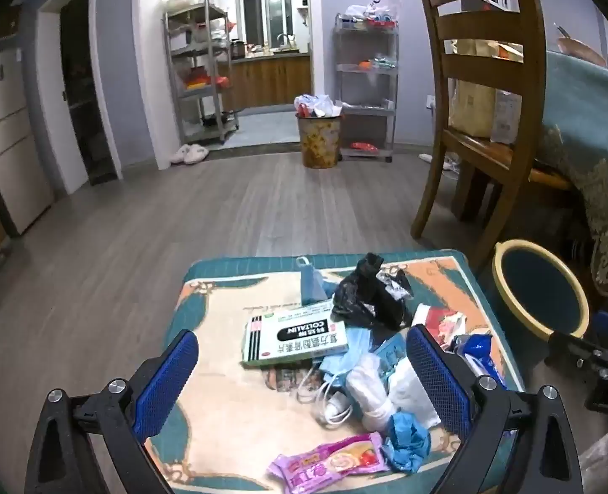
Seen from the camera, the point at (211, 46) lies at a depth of 143 centimeters.
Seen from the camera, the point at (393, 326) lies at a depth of 31 centimeters.
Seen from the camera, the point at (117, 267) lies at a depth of 82 centimeters.
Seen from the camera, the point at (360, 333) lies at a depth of 30 centimeters.
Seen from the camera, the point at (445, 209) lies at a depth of 103 centimeters.
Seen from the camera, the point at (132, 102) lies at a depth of 128 centimeters.
